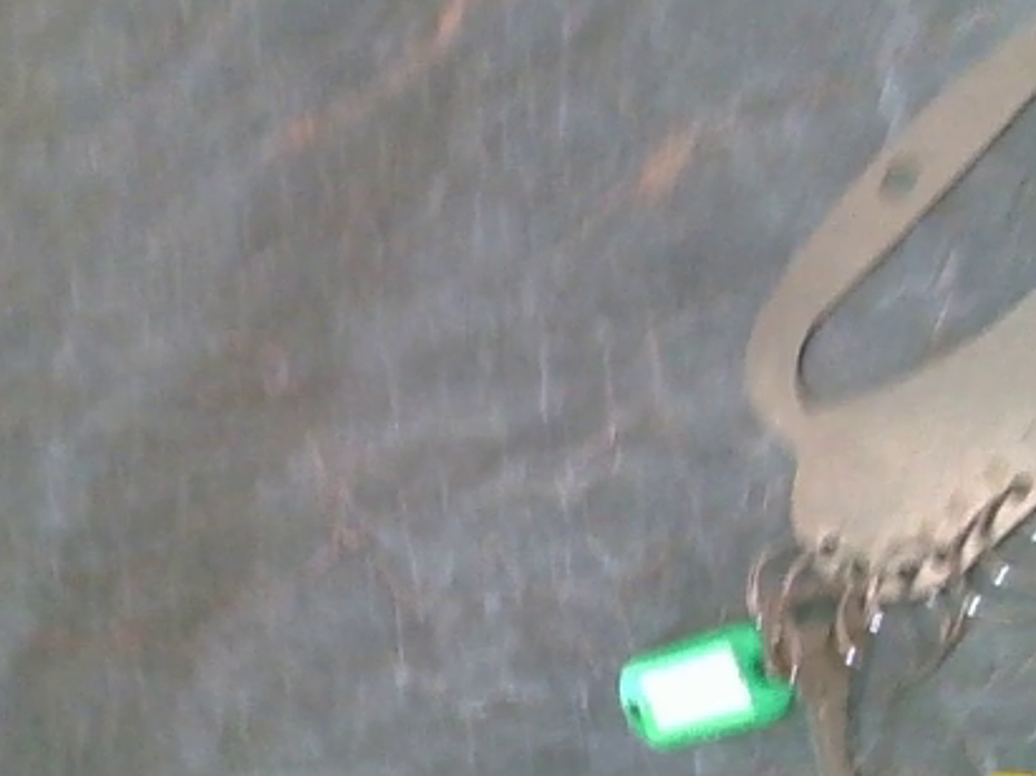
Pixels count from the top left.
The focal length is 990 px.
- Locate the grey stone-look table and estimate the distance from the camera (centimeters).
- (x=293, y=228), 36.9 centimetres
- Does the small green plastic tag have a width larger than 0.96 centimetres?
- yes
